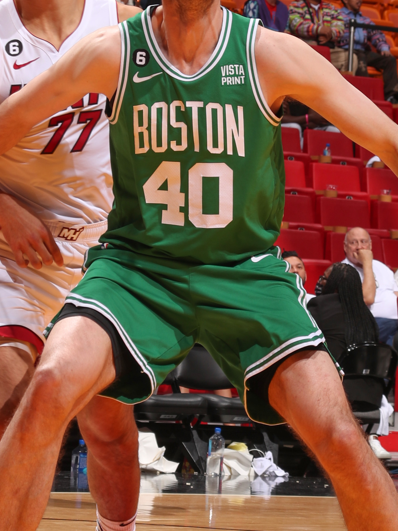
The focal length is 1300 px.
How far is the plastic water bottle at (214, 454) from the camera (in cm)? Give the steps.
Opposite edges: (218, 427), (213, 475)
Actual size ≈ 32.4 cm
Size in pixels = sqrt((218 - 213)^2 + (475 - 427)^2) = 48 px
Depth = focal length * actual size / size in pixels = 1300 * 32.4 / 48 = 877.5 cm
